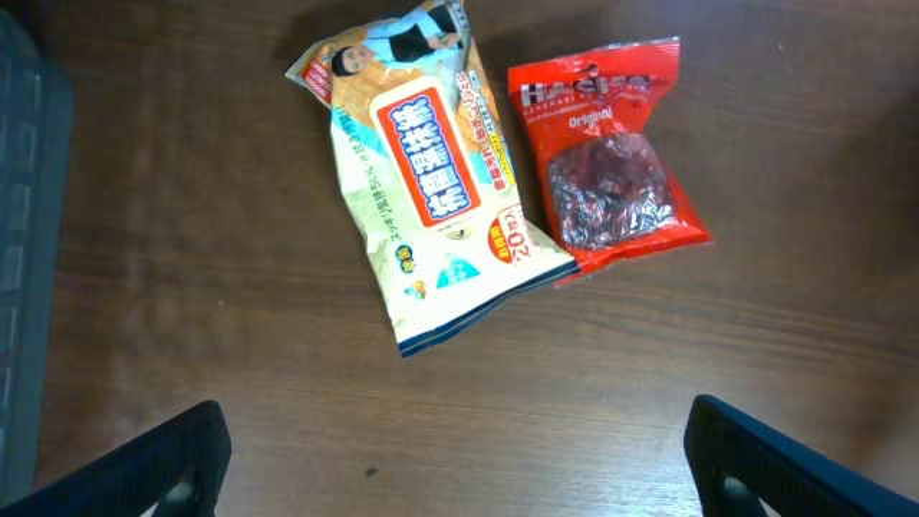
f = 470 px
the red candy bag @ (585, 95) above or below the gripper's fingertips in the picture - above
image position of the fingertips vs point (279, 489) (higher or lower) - higher
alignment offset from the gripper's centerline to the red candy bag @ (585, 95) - 8.6 centimeters right; 3.3 centimeters up
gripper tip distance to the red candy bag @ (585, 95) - 28.2 centimeters
